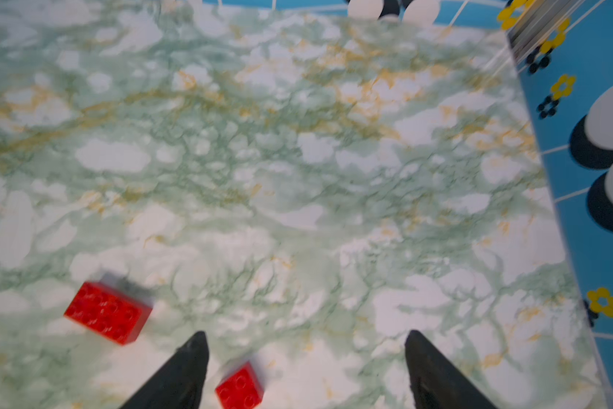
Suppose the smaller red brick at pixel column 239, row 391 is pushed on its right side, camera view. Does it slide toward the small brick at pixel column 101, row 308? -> Yes
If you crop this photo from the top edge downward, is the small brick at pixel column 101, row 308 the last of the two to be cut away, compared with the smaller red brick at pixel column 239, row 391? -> No
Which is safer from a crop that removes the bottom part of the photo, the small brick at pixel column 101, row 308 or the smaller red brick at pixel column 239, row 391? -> The small brick
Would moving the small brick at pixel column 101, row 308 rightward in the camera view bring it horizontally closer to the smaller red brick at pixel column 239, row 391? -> Yes
